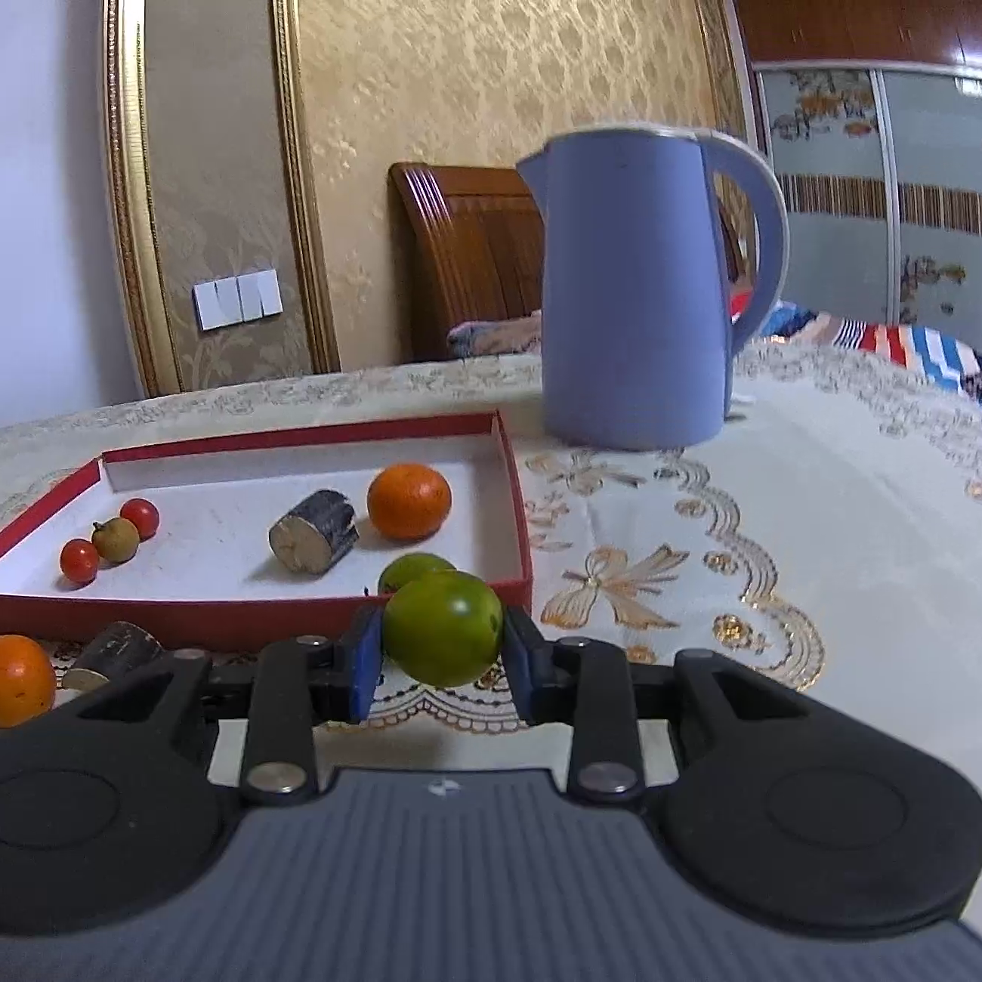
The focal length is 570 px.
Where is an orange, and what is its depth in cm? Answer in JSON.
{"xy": [409, 499], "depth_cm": 28.7}
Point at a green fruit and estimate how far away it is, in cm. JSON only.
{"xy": [443, 622], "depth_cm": 13.0}
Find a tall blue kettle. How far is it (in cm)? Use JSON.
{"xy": [640, 339], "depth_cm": 36.3}
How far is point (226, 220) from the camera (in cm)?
95.6
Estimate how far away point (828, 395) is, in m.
0.452
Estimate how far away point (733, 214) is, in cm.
229.5
